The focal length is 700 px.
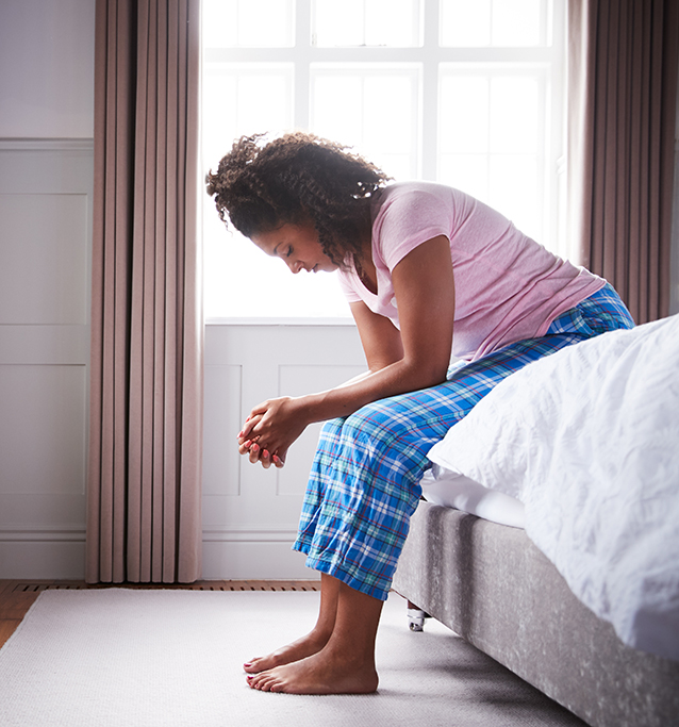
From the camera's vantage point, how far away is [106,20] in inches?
97.2

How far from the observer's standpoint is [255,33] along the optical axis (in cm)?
279

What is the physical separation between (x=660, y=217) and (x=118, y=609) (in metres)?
2.23

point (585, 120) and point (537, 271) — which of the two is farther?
point (585, 120)

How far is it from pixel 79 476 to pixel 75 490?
0.17 feet

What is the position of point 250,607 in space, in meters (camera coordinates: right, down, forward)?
(-0.26, 0.70, 2.01)

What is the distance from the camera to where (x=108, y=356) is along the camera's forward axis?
2.43m

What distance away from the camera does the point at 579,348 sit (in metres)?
0.95

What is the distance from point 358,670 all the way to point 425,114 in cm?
222

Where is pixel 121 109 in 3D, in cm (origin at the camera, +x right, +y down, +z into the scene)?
(-77, -90, 247)

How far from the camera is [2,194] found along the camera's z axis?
8.46 feet

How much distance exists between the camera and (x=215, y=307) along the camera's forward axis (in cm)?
276

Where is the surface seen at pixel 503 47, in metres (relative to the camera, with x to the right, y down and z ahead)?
(0.65, -1.24, 2.74)

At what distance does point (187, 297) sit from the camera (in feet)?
8.01

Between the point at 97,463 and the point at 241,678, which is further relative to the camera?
the point at 97,463

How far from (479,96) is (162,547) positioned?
2.13m

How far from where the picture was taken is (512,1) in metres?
2.81

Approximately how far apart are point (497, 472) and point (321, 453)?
1.51 ft

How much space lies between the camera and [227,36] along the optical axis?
2775 mm

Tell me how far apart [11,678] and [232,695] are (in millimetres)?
437

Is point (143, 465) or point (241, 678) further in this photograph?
point (143, 465)
